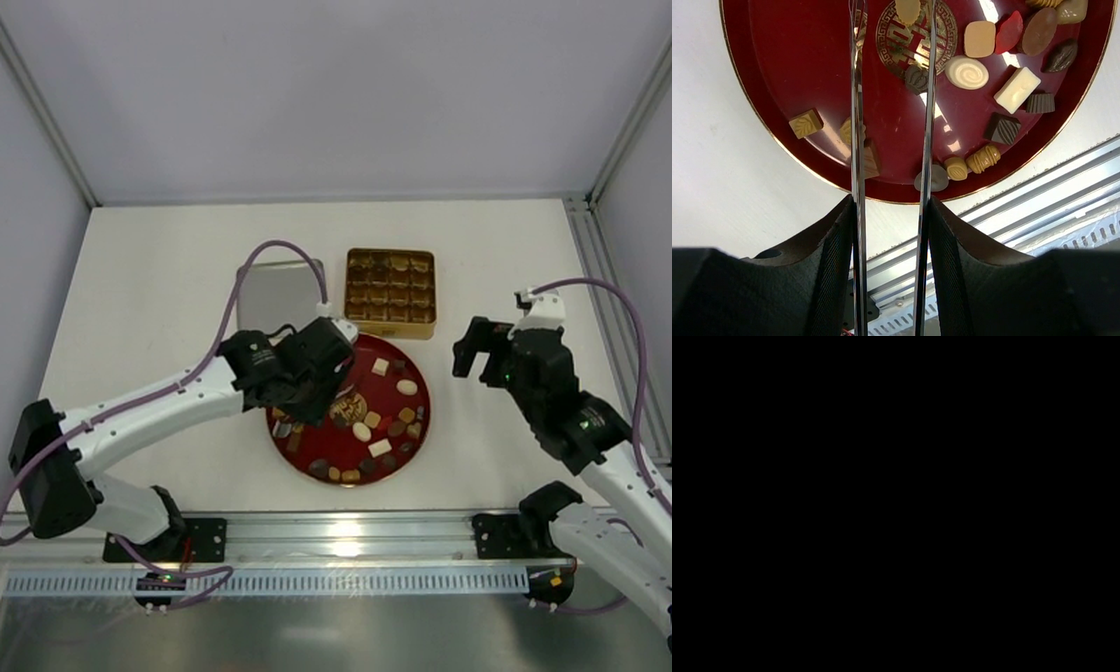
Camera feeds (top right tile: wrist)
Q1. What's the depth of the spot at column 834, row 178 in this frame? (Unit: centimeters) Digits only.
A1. 26.7

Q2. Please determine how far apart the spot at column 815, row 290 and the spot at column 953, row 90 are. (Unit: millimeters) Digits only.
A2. 224

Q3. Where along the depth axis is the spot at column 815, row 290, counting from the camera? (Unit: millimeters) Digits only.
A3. 66

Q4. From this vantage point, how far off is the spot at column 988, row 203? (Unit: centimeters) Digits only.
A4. 30.8

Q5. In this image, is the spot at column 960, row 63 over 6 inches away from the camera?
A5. Yes

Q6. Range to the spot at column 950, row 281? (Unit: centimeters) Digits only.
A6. 7.7

